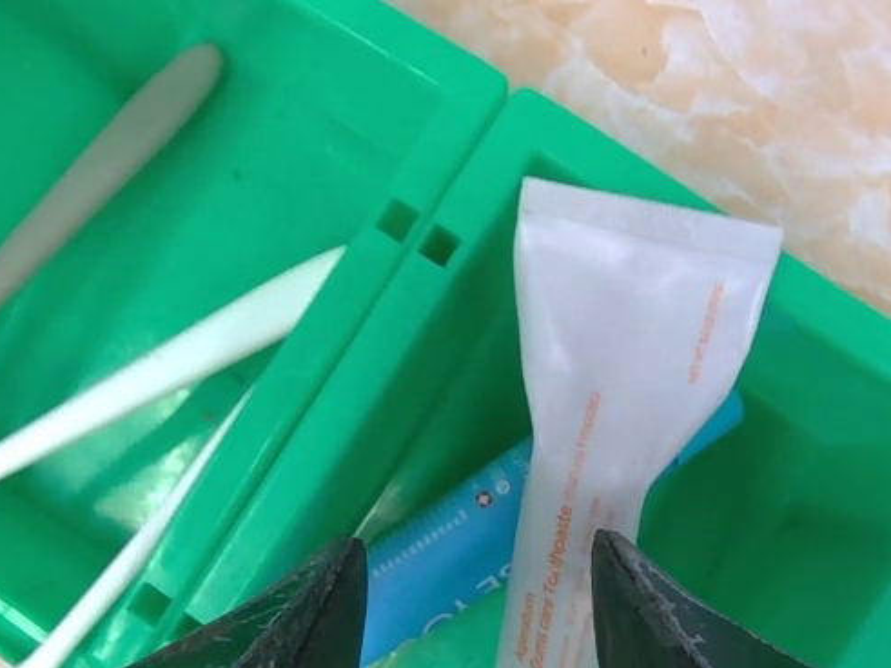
### An arrow in the image starts at the white toothpaste tube at 641,273 and ends at the blue tube at 443,554. Ignoring vertical movement, which way does it point, left or right?
Left.

### If the arm carries something sideways from the white toothpaste tube at 641,273 to the blue tube at 443,554, which direction does it move across the picture, left or right?
Left.

